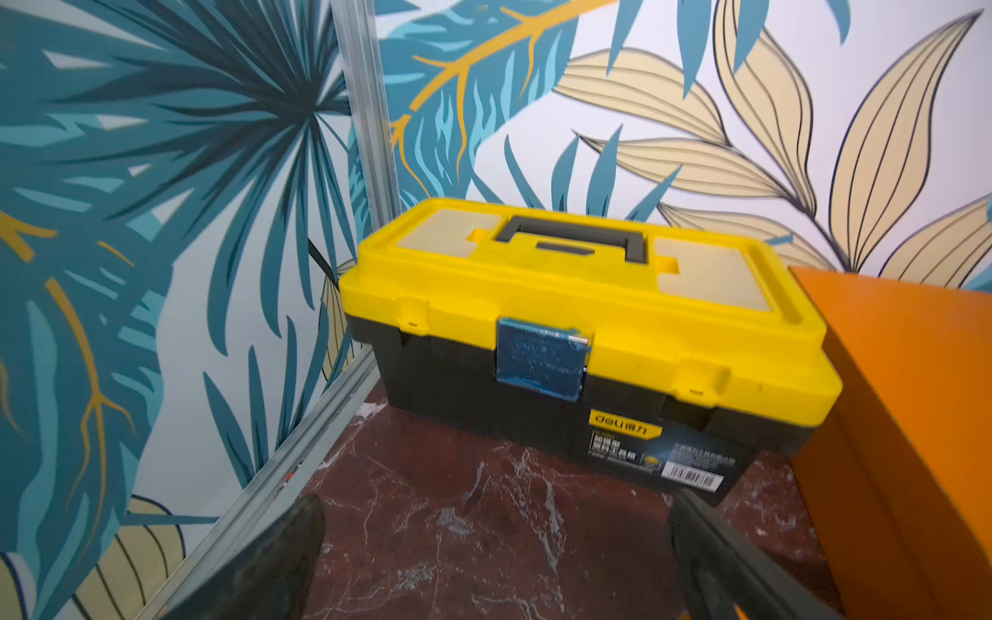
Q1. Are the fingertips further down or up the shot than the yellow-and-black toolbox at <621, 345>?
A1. In the shot, the fingertips appear further down.

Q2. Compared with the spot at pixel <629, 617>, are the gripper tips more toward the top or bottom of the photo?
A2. The gripper tips are nearer the top of the photo than the spot at pixel <629, 617>.

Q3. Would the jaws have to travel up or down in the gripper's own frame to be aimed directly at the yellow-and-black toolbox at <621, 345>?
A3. Shift down.

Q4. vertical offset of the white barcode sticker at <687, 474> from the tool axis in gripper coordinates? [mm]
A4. Shift 152 mm down.

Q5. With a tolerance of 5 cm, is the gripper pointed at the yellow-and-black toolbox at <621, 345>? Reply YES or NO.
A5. NO

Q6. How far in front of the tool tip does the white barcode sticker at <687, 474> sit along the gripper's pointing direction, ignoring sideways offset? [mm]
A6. Still 133 mm.

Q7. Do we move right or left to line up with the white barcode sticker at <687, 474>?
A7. Pretty sure it's right.

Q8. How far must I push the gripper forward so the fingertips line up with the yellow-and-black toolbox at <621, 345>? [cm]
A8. Roughly 13.2 cm ahead of the tips.

